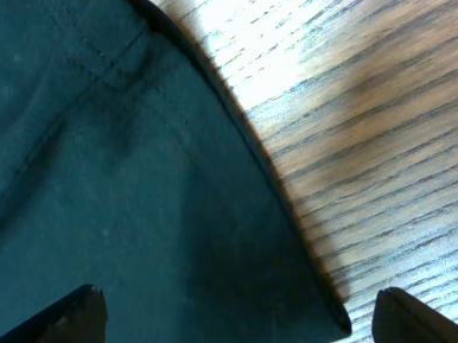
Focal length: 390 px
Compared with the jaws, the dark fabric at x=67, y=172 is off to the left.
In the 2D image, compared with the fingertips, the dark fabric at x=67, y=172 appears higher.
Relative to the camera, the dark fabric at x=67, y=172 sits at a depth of 6 inches.
